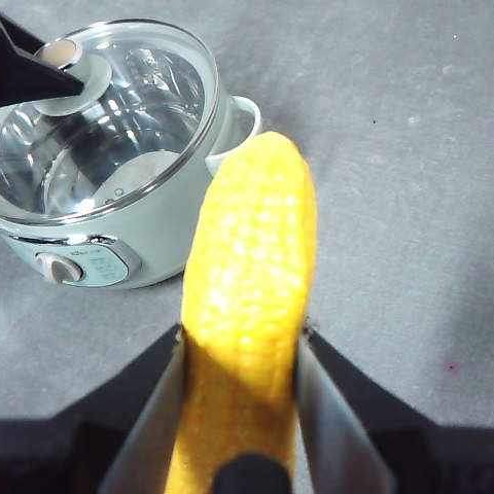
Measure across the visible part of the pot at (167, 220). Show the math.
True span: about 23.0 cm
Opposite edges: (12, 247), (217, 71)
Span in the image = sqrt((217 - 12)^2 + (247 - 71)^2) = 270 px
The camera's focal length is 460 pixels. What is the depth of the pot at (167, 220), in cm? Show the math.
Depth = focal length * true span / span in the image = 460 * 23.0 / 270 = 39.2 cm
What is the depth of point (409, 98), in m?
0.519
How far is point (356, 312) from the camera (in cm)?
40.9
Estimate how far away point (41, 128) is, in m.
0.478
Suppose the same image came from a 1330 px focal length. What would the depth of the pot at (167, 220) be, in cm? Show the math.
Depth = focal length * true span / span in the image = 1330 * 23.0 / 270 = 113.3 cm
